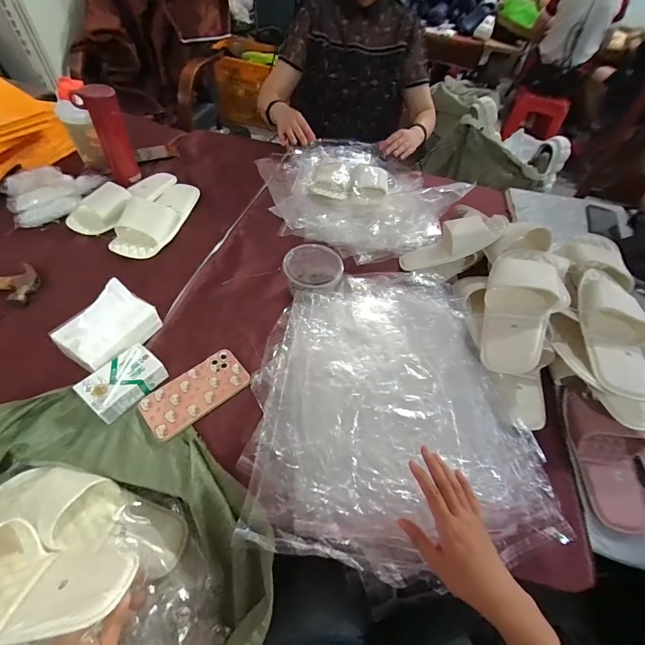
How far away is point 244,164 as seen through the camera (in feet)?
2.872

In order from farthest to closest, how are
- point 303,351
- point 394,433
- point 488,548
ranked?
1. point 303,351
2. point 394,433
3. point 488,548

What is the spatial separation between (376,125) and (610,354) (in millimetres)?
888

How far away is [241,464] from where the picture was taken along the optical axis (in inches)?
17.68

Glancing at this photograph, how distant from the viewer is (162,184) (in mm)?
795

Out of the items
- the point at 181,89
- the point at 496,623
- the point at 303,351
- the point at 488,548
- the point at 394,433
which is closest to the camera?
the point at 496,623

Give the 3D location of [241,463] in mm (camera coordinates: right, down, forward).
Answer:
(-111, 192, 450)

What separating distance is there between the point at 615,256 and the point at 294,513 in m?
0.728

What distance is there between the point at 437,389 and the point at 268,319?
32.0cm

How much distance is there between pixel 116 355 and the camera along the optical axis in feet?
1.695

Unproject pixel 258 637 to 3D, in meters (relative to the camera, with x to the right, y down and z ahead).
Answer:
(-0.066, 0.327, 0.341)

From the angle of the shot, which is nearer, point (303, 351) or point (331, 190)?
point (303, 351)

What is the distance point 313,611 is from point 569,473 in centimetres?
43.0

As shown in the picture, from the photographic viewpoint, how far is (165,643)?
38.9cm

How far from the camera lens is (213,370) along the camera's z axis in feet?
1.807

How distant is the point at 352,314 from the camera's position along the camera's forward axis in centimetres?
59.0

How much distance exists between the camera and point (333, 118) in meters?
1.001

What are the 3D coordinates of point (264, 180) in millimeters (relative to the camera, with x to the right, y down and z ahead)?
(-147, -358, 831)

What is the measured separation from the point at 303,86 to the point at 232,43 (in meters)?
1.556

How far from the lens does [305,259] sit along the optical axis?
648mm

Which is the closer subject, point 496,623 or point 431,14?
point 496,623

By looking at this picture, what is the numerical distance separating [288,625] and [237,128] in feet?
7.657

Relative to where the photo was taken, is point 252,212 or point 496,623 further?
point 252,212
